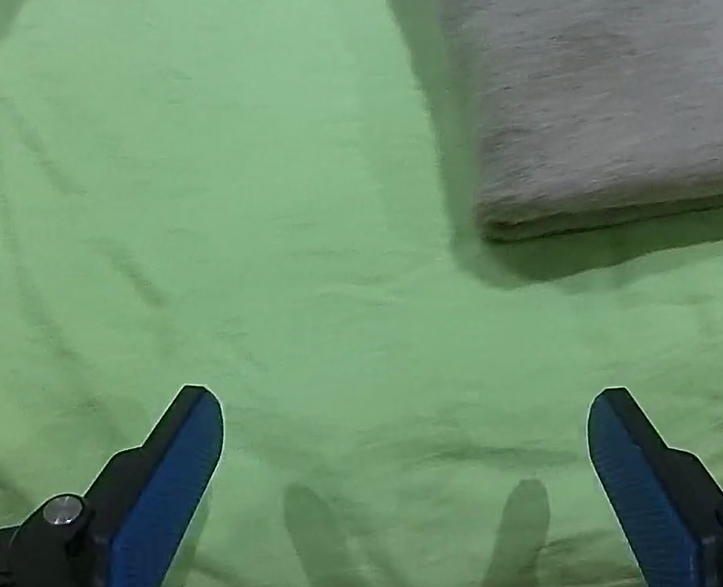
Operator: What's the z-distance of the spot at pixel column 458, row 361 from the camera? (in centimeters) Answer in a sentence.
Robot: Seen from the camera, the spot at pixel column 458, row 361 lies at a depth of 15.5 cm.
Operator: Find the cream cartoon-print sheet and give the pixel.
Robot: I can't see the cream cartoon-print sheet here.
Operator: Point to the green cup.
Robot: I'd need a view that shows the green cup, and this one doesn't.
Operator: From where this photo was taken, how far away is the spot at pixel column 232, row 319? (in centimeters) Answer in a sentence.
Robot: The spot at pixel column 232, row 319 has a depth from the camera of 16.2 cm.
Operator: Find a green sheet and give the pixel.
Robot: column 140, row 175
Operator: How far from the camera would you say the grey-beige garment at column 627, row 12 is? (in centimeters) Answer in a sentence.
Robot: Seen from the camera, the grey-beige garment at column 627, row 12 lies at a depth of 15.3 cm.
